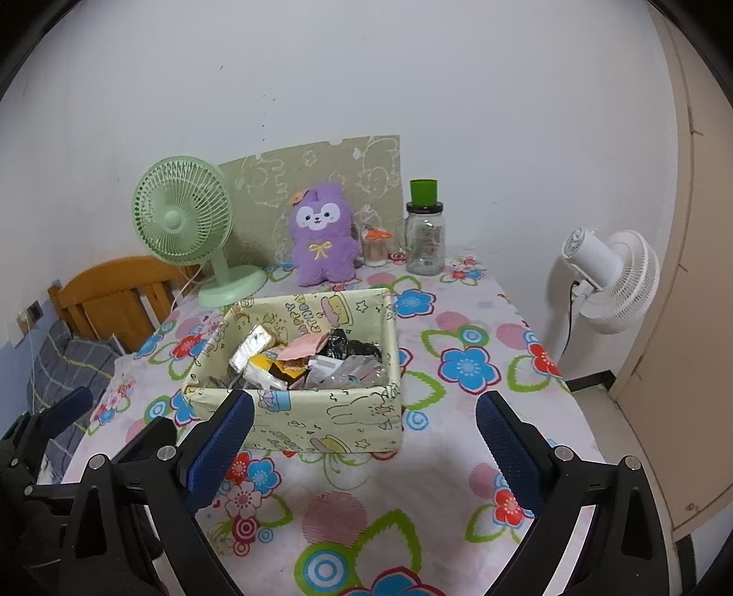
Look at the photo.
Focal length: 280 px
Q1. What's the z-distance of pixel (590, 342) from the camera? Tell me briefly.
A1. About 87.1 cm from the camera.

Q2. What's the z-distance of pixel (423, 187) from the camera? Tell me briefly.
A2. About 46.7 cm from the camera.

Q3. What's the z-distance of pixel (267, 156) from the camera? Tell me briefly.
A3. About 54.5 cm from the camera.

